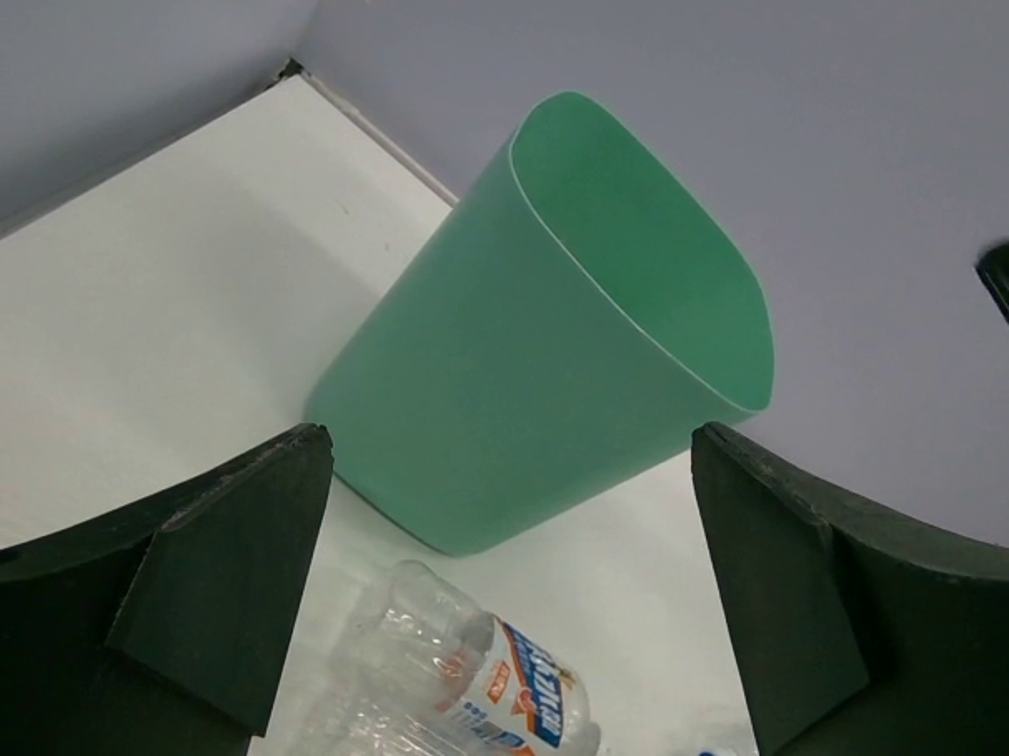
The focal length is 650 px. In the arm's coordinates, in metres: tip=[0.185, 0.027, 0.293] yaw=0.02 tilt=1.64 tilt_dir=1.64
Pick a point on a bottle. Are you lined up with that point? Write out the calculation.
Bottle: pixel (423, 651)
Where the gripper would land if it went straight down: (143, 722)
Offset right in the image ~ 0.123 m
Offset up in the image ~ 0.050 m
Image right, in the arm's axes = (cos(yaw), sin(yaw)) = (cos(0.02), sin(0.02)) = (1.000, 0.020)
Image up, in the arm's axes = (-sin(yaw), cos(yaw)) = (-0.020, 1.000)
Move = offset right * image right + offset up * image up = 0.123 * (1.000, 0.020) + 0.050 * (-0.020, 1.000) = (0.122, 0.052) m
Target = tip + move = (0.185, 0.027) + (0.122, 0.052) = (0.307, 0.079) m
Length of the move = sqrt(0.122**2 + 0.052**2) = 0.133 m
Lined up (within 0.02 m)? 0.133 >= 0.02, so no
